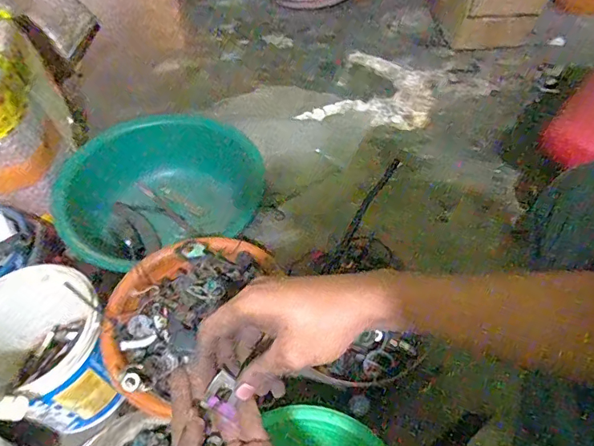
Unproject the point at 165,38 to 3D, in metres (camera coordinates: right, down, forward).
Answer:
(-0.366, -0.512, 1.260)

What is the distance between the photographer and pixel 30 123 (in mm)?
729

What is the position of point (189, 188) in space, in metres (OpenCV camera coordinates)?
(-0.221, -0.072, 0.928)

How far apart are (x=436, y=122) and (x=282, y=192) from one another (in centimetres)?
38.9

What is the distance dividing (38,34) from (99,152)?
0.344 meters

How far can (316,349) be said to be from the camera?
1.108 ft

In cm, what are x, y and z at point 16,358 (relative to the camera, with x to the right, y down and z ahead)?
(-43.3, 20.9, 70.2)

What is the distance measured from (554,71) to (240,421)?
1.088 m

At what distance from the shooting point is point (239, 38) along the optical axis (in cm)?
116.9

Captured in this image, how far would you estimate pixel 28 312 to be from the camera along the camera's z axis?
695 mm

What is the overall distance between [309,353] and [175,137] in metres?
0.666

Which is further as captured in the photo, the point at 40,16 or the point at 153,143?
the point at 40,16

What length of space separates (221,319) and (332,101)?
0.831m

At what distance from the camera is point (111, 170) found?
854mm

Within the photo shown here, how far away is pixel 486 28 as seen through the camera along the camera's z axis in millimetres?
1024

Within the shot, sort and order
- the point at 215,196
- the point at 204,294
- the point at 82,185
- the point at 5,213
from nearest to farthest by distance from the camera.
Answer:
the point at 204,294 → the point at 5,213 → the point at 82,185 → the point at 215,196

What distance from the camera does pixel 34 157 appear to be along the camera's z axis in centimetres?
72.9

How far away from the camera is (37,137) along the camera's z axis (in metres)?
0.742

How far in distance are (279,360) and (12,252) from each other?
55.4 cm

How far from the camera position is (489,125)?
104.1cm

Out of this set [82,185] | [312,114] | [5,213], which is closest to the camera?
[5,213]

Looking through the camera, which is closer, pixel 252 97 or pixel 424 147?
pixel 424 147
